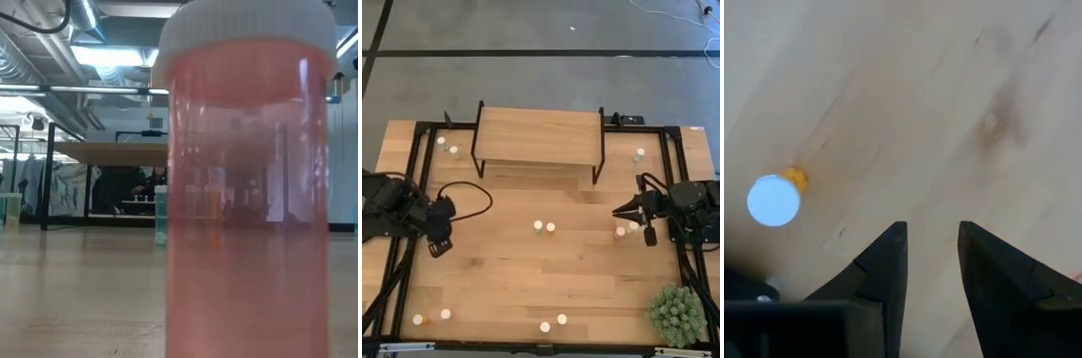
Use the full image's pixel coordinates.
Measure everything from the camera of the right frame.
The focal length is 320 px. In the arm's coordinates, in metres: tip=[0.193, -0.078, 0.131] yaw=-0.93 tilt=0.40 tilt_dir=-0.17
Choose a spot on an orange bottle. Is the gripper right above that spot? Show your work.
Orange bottle: pixel (776, 199)
Going straight down, the gripper lands at: (859, 193)
Error right in the picture ≈ -0.054 m
Error up in the picture ≈ 0.004 m
Picture right, in the arm's axes = (cos(yaw), sin(yaw)) = (cos(-0.93), sin(-0.93)) = (0.598, -0.802)
Picture up, in the arm's axes = (-sin(yaw), cos(yaw)) = (0.802, 0.598)
Move = error right × picture right + error up × picture up = -0.054 × (0.598, -0.802) + 0.004 × (0.802, 0.598) = (-0.029, 0.046) m
Target = tip + move = (0.193, -0.078) + (-0.029, 0.046) = (0.164, -0.032) m
Distance to move = √((-0.029)² + 0.046²) = 0.054 m
Lined up (within 0.02 m)? 0.054 ≥ 0.02, so no
